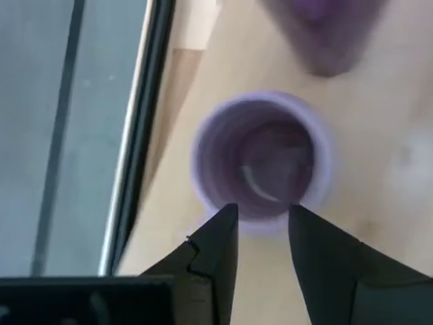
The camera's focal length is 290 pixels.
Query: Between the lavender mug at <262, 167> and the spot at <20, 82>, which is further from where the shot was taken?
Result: The spot at <20, 82>.
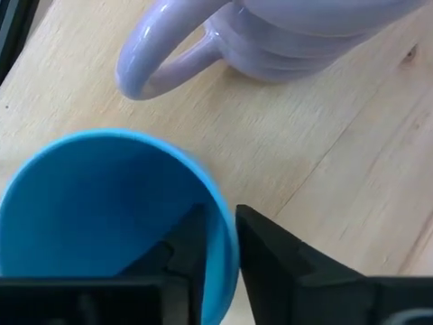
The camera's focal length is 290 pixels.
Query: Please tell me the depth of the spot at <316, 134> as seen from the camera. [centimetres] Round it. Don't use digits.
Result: Nineteen centimetres.
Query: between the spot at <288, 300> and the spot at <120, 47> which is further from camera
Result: The spot at <120, 47>.
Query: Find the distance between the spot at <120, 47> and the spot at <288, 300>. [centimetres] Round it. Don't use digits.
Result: Eighteen centimetres.
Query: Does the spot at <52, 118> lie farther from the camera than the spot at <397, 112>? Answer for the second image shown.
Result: No.
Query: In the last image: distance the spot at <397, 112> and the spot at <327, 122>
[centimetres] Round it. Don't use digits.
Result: Eight centimetres.
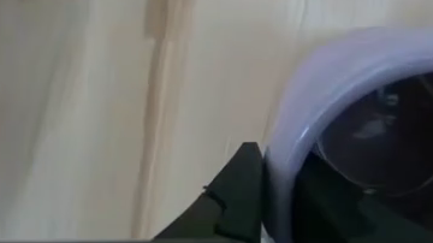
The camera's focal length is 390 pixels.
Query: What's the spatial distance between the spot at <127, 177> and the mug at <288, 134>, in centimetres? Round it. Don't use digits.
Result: Thirteen centimetres.
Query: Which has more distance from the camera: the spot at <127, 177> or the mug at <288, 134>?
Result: The spot at <127, 177>.
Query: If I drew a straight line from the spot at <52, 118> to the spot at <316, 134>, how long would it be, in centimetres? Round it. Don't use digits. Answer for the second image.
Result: Eighteen centimetres.
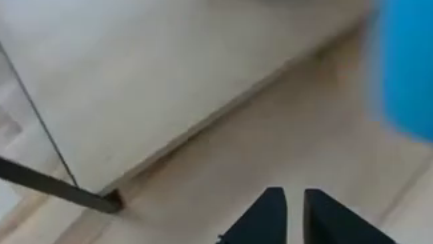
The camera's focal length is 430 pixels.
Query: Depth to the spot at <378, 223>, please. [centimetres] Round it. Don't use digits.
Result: Twenty-eight centimetres.
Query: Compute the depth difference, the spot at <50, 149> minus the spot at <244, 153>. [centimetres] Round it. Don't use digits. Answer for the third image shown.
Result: Eleven centimetres.
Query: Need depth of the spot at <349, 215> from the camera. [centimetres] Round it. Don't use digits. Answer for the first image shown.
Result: Twenty-four centimetres.
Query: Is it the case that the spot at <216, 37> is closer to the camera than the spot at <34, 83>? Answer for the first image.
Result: Yes.
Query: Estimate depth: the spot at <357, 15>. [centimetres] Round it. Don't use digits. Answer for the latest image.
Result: Twenty-nine centimetres.
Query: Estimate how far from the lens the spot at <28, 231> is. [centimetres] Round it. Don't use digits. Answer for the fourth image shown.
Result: Thirty-two centimetres.
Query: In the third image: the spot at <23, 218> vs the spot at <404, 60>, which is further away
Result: The spot at <23, 218>.
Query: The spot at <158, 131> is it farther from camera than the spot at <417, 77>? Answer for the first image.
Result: Yes.
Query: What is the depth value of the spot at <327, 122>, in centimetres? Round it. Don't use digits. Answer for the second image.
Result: Nineteen centimetres.
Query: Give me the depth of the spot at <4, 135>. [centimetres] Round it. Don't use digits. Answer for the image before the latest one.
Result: Twenty centimetres.
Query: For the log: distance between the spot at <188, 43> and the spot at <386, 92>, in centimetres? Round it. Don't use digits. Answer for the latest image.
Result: Sixteen centimetres.
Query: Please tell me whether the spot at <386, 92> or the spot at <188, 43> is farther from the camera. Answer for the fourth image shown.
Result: The spot at <188, 43>.
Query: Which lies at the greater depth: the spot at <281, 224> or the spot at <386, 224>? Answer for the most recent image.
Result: The spot at <386, 224>.
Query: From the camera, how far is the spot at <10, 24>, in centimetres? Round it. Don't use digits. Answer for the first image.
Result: Two hundred two centimetres.
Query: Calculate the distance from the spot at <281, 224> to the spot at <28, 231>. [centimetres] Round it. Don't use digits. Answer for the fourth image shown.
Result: Twenty-eight centimetres.
